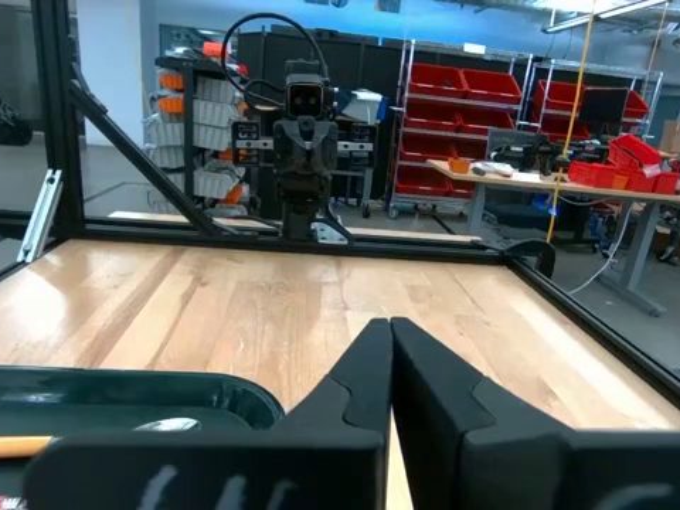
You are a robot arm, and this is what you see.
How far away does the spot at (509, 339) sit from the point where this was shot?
It's 52.7 centimeters away.
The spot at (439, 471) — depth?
It's roughly 6.7 centimeters from the lens.
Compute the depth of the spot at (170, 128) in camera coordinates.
I'd say 248.0 centimeters.
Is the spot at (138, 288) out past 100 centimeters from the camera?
Nope.
